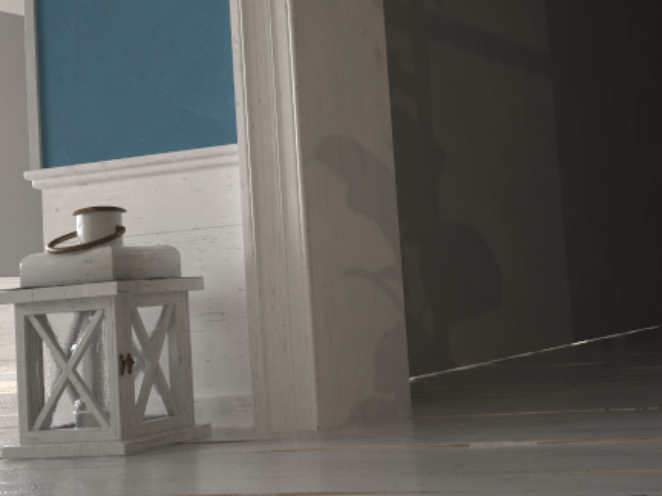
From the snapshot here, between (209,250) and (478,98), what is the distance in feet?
6.73

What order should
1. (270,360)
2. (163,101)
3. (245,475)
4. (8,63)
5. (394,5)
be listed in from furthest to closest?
(8,63)
(394,5)
(163,101)
(270,360)
(245,475)

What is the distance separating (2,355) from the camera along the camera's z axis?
1036cm

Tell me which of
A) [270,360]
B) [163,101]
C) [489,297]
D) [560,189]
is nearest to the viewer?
[270,360]

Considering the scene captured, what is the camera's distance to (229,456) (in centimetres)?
243

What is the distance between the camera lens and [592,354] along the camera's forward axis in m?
4.56

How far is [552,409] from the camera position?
2744 millimetres

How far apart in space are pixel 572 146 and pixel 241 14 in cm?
301

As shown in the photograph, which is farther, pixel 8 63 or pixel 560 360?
pixel 8 63

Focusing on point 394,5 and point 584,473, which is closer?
point 584,473

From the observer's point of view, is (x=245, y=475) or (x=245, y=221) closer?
(x=245, y=475)

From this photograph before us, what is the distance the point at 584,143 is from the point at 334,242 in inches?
121

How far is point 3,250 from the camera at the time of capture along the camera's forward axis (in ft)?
34.3

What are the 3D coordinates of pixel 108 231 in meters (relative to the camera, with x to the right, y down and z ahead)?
(-0.44, -0.04, 2.77)

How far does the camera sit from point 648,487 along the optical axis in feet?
5.47

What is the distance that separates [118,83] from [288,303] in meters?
0.66

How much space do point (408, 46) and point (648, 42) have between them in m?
2.88

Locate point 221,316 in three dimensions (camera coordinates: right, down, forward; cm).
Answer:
(-23, 14, 292)

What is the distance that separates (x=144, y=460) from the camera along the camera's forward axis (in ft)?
8.20

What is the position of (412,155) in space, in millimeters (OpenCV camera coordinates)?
(257, -291, 4255)

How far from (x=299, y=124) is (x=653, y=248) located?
13.3ft

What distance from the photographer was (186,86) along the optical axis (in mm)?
2963

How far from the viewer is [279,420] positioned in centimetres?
281
